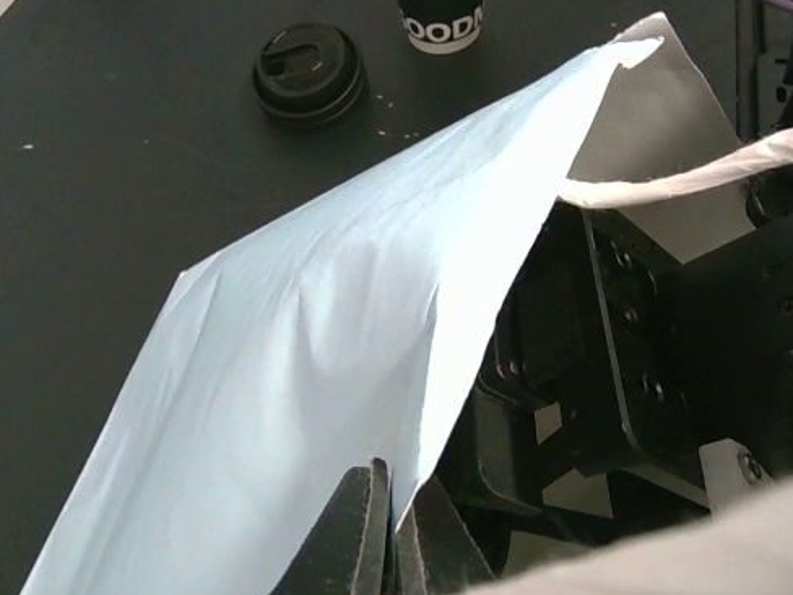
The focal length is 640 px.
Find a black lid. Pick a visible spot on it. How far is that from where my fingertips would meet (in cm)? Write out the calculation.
Where the fingertips would meet: pixel (390, 502), depth ≈ 9.6 cm
Black lid: pixel (307, 73), depth ≈ 47.6 cm
Forward = object depth − fingertip depth = 47.6 − 9.6 = 38.0 cm
Right of the fingertips ≈ -6.0 cm
Down from the fingertips ≈ -18.9 cm
Straight-line distance = √(forward² + right² + down²) = √(38.0² + (-6.0)² + (-18.9)²) = 42.9 cm
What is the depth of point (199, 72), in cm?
56.4
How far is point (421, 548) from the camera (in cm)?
6.6
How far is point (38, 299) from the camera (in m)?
0.450
